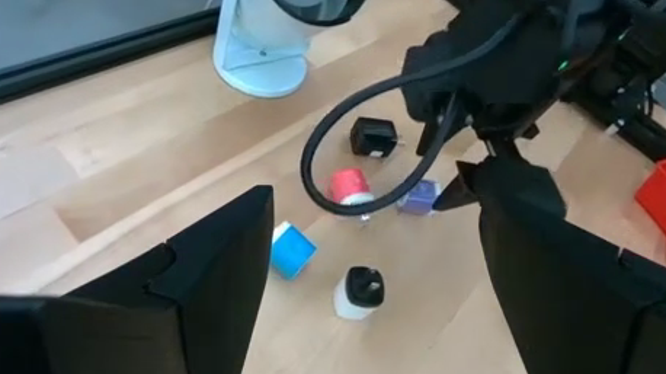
[request] For alignment with the blue block seen at <293, 248>, what lateral step should the arm take?
[reply] 4.1 cm to the left.
[request] How far must you still advance to be level with the blue block seen at <293, 248>?
[reply] 21.2 cm.
[request] How should the TCP move vertically in its camera image, up or down, to point straight at the blue block seen at <293, 248>?
[reply] Down.
